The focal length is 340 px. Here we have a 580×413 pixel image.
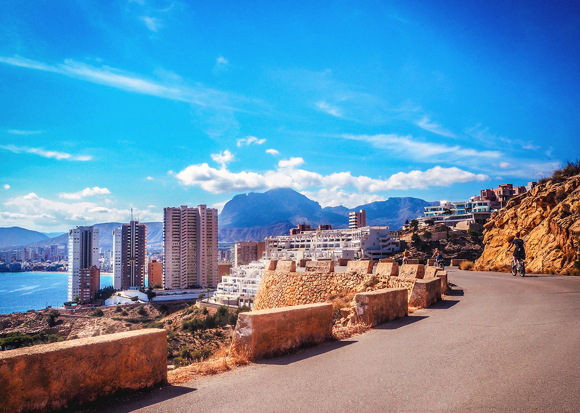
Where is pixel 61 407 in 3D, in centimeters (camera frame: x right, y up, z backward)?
(-221, -195, -331)

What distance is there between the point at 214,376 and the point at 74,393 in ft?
5.27

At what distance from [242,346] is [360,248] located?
70.4 meters

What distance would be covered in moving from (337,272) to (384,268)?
3.41m

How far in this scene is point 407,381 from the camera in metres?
4.04

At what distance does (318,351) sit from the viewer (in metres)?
5.55

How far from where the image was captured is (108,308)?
7275 centimetres

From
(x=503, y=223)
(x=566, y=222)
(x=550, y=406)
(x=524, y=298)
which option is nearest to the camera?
(x=550, y=406)

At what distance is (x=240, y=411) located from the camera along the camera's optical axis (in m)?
3.30

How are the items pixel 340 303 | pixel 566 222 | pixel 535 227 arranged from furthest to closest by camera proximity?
pixel 535 227
pixel 566 222
pixel 340 303

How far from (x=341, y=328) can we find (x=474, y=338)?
2.43 metres

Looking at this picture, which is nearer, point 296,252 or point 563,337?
point 563,337

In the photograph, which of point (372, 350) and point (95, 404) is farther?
point (372, 350)

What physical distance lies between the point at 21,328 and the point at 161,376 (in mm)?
63954

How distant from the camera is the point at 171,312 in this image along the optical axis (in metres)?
73.8

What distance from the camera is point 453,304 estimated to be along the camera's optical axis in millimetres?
9836

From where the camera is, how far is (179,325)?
42.9 m

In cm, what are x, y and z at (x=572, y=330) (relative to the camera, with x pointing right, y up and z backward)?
(503, -220, -608)

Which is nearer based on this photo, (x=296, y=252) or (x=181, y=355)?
(x=181, y=355)

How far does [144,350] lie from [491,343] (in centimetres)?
522

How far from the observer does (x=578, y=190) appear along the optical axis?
733 inches

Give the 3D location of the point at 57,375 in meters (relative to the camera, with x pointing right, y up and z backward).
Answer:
(-2.25, -1.63, -3.30)

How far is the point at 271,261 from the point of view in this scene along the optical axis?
22.3 metres
